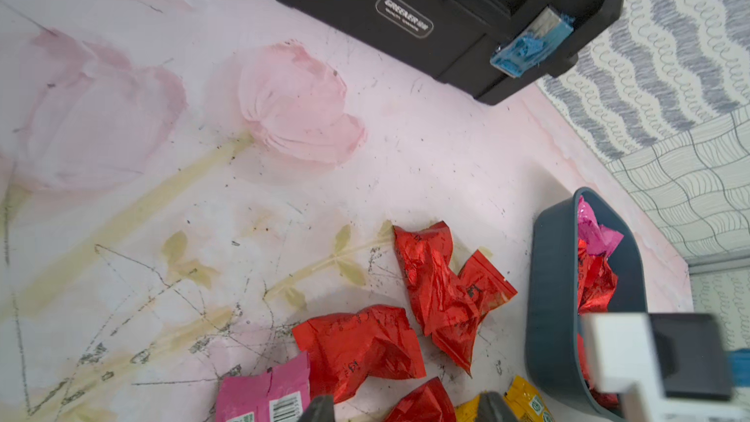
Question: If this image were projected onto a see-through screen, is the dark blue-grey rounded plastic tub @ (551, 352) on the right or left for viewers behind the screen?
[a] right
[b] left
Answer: b

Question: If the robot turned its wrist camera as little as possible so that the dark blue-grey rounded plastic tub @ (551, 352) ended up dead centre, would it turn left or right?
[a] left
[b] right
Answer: b

